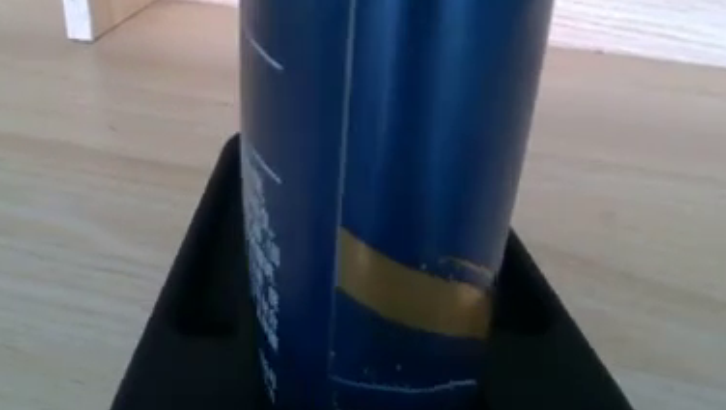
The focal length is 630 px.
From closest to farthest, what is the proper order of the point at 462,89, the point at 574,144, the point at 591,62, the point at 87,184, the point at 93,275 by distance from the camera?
the point at 462,89, the point at 93,275, the point at 87,184, the point at 574,144, the point at 591,62

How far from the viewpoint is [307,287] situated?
6.6 cm

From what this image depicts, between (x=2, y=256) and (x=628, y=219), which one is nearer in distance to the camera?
(x=2, y=256)

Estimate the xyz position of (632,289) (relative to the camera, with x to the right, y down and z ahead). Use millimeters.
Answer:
(96, 30, 243)

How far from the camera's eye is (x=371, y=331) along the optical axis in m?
0.067

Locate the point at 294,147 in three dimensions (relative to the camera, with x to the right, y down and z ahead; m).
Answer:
(-0.007, -0.005, 0.061)

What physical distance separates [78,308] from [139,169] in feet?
0.288

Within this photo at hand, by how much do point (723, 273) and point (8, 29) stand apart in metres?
0.421

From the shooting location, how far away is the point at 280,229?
0.066 metres

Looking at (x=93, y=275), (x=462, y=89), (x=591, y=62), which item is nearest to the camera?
(x=462, y=89)

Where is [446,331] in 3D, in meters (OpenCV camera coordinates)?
(0.009, 0.013, 0.070)

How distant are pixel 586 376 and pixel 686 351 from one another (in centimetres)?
16.3

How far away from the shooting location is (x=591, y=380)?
7.8cm

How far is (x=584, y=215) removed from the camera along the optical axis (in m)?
0.279

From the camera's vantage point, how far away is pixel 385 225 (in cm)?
6.2

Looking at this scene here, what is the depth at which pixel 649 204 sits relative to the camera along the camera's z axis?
292 millimetres

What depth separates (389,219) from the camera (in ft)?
0.201

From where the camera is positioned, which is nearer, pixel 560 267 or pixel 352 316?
pixel 352 316

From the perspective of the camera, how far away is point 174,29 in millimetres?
421

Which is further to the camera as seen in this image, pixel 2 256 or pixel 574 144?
pixel 574 144

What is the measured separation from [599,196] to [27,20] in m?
0.377

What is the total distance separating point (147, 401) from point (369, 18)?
47mm

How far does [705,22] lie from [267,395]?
1.445ft
